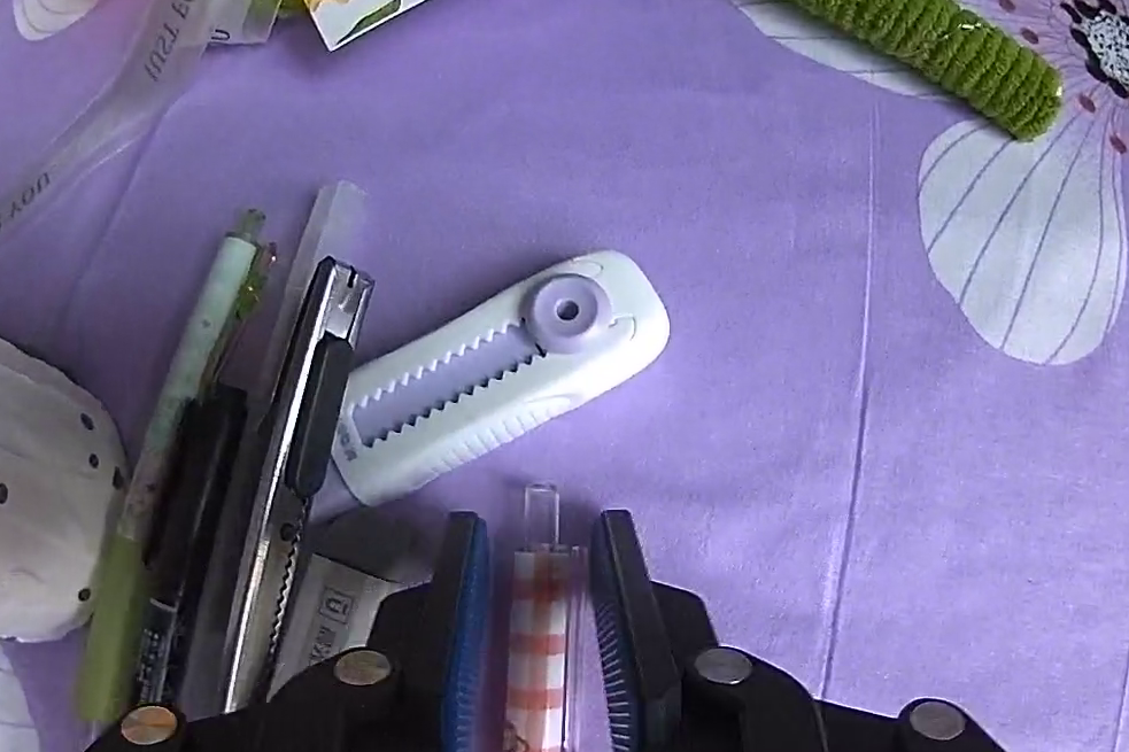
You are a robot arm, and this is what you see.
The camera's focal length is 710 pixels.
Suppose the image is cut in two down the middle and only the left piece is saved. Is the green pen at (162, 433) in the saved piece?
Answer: Yes
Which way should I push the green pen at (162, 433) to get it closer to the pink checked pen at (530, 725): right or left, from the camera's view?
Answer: Right
